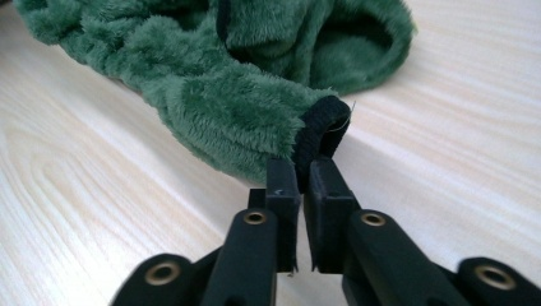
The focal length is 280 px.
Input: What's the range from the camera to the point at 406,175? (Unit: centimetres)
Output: 15.4 cm
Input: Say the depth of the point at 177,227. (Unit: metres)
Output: 0.150 m
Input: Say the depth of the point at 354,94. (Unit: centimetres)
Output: 18.8 cm
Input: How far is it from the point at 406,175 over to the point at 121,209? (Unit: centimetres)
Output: 16.2 cm
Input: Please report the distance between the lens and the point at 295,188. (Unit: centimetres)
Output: 7.8 cm
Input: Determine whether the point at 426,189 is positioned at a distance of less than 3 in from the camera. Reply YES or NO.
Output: NO
